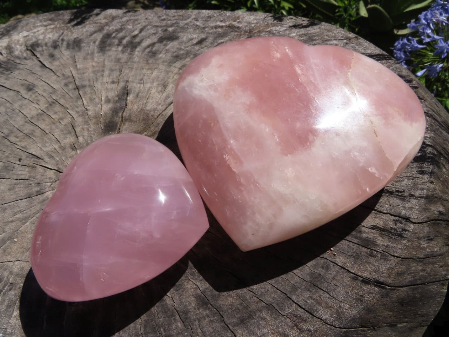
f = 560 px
Determine the physical width of the large pink heart stone @ (292, 134). Use cm.
Around 15 cm

